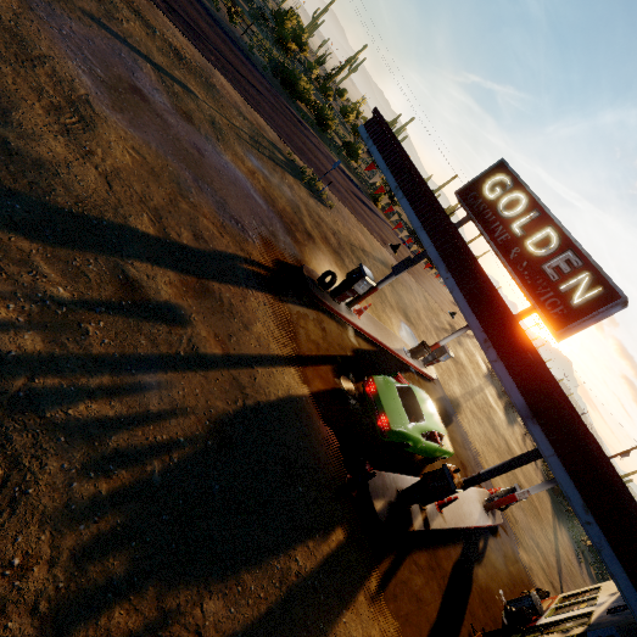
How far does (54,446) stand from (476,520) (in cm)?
1373

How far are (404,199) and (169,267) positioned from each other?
19.0 ft

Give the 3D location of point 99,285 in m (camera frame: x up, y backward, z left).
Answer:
(0.48, -6.30, 3.35)

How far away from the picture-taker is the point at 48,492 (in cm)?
417

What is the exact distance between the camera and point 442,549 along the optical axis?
408 inches

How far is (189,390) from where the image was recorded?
256 inches

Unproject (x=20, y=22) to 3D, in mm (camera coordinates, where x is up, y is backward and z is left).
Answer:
(5841, -8634, 5887)

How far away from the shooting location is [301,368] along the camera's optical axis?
32.2 ft

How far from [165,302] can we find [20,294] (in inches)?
86.9

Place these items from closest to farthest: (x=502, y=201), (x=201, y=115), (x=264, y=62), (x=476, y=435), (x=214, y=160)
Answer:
(x=502, y=201) → (x=214, y=160) → (x=201, y=115) → (x=476, y=435) → (x=264, y=62)

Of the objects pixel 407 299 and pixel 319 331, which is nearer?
pixel 319 331

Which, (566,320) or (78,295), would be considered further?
(566,320)

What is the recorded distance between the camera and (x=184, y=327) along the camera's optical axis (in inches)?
285

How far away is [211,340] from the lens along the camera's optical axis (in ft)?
25.0

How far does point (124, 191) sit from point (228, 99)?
1089 cm

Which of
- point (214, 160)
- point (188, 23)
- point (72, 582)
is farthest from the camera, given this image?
point (188, 23)

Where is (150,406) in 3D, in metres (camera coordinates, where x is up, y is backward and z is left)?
(-1.29, -5.74, 2.41)

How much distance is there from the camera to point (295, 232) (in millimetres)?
15028

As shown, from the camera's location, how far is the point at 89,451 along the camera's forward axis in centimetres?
473

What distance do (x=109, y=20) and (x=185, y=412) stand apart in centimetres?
1204

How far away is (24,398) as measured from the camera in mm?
4531

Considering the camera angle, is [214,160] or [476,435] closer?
[214,160]

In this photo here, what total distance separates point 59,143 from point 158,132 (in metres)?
3.76
